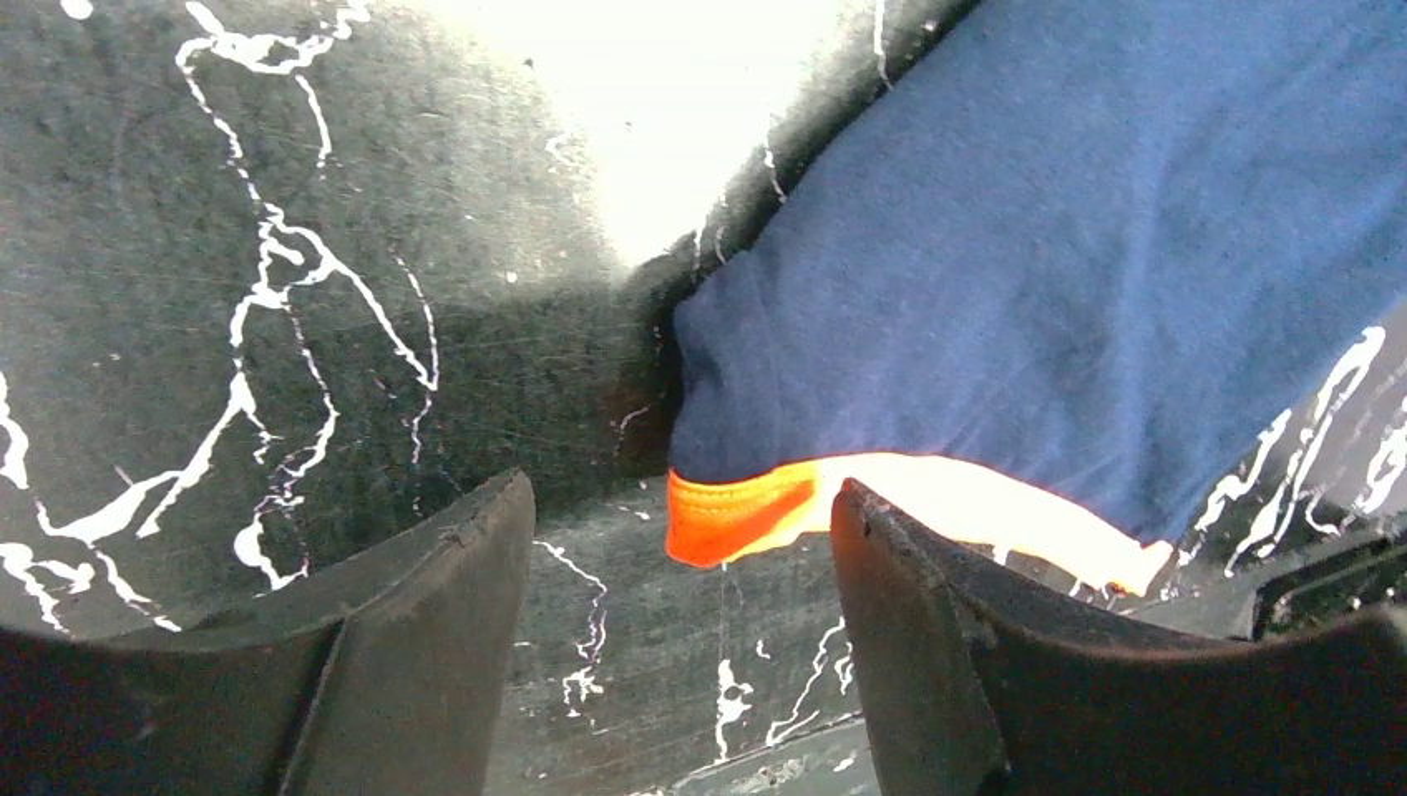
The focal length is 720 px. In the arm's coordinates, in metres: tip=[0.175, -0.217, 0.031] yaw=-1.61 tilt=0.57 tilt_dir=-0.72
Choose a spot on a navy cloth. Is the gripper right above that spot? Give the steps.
Navy cloth: pixel (1077, 261)
Going straight down, the gripper lands at: (673, 482)
Offset right in the picture ≈ 0.103 m
Offset up in the picture ≈ 0.039 m
Picture right, in the arm's axes = (cos(yaw), sin(yaw)) = (cos(-1.61), sin(-1.61)) = (-0.039, -0.999)
Picture up, in the arm's axes = (-sin(yaw), cos(yaw)) = (0.999, -0.039)
Move = offset right * picture right + offset up * picture up = 0.103 * (-0.039, -0.999) + 0.039 * (0.999, -0.039) = (0.035, -0.104) m
Target = tip + move = (0.175, -0.217) + (0.035, -0.104) = (0.210, -0.321) m
Distance to move = sqrt(0.035^2 + (-0.104)^2) = 0.110 m
Lined up (within 0.02 m)? 0.110 >= 0.02, so no
